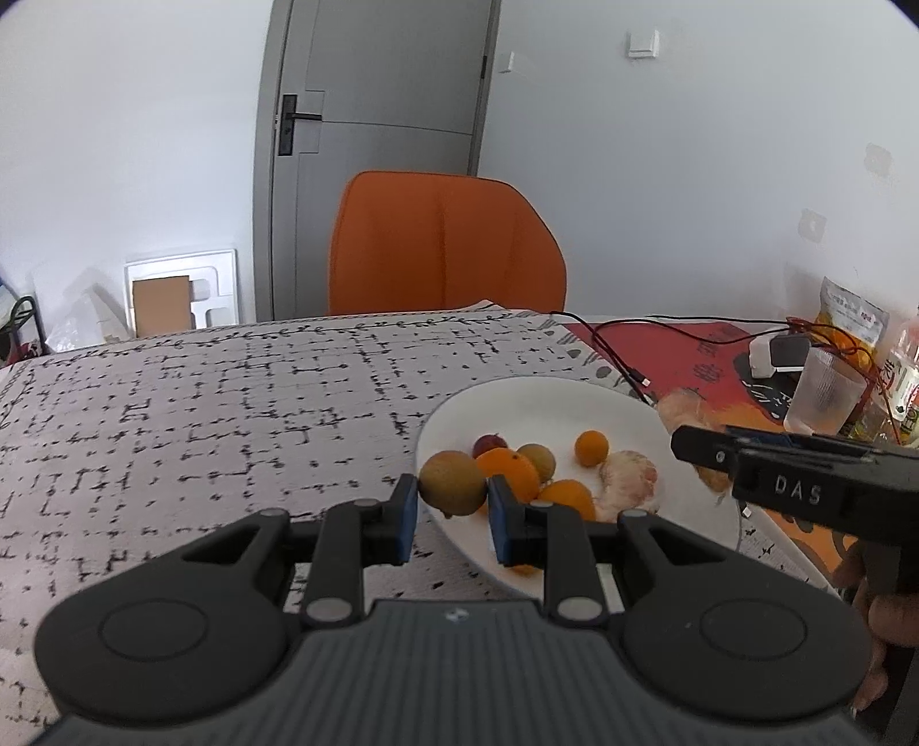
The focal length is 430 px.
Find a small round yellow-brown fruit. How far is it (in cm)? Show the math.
Pixel: (451, 480)
Edges: (450, 450), (454, 515)
Size in the image = √((454 − 450)² + (515 − 450)²) = 65 px
Real size ≈ 2.3 cm
Distance = focal length × real size ÷ size in the image = 430 × 2.3 ÷ 65 = 15.2 cm
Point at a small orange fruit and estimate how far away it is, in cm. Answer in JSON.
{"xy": [591, 446], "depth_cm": 28.2}
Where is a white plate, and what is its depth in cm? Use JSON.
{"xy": [544, 410], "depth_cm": 31.2}
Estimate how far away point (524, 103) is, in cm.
126.0
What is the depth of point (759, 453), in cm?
13.1
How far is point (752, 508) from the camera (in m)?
0.259
